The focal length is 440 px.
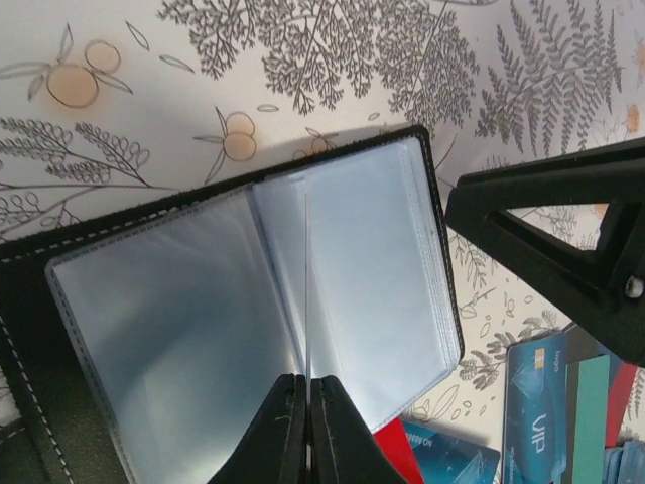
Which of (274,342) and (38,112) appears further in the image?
(274,342)

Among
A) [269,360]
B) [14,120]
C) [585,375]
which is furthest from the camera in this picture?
[585,375]

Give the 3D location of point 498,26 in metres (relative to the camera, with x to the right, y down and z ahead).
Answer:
(0.082, -0.101, 0.207)

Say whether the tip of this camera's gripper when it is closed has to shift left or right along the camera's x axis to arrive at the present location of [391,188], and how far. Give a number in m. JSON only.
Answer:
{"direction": "right", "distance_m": 0.027}

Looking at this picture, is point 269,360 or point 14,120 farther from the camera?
point 269,360

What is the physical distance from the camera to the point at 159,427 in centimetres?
10.5

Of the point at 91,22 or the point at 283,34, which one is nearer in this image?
the point at 91,22

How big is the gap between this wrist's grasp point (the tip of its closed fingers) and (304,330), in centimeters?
4.1

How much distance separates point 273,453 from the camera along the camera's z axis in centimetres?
6.1

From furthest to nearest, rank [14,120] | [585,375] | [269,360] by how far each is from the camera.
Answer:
[585,375] > [269,360] > [14,120]

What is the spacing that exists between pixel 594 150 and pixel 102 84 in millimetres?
167

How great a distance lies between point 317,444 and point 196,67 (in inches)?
4.16

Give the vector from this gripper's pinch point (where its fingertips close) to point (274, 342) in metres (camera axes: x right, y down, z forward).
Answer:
(-0.011, -0.005, 0.033)

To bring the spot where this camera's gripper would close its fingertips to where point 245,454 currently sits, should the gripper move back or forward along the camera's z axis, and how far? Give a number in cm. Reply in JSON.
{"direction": "back", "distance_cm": 3.5}

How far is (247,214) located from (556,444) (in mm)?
241

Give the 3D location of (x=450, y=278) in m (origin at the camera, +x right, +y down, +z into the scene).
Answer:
(0.055, 0.016, 0.191)

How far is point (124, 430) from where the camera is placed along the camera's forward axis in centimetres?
10.2

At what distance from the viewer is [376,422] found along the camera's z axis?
0.158m

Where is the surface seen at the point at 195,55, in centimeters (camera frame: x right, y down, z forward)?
(-3.7, -5.4, 12.3)

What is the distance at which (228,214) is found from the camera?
0.390 ft

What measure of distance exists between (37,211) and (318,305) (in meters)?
0.082

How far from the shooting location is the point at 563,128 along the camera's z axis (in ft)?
0.813

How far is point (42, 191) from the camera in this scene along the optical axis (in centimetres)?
10.3

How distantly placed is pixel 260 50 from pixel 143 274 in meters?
0.079

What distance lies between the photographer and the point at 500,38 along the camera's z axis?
0.208 meters

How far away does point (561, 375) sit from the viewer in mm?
257

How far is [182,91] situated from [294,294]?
0.068 meters
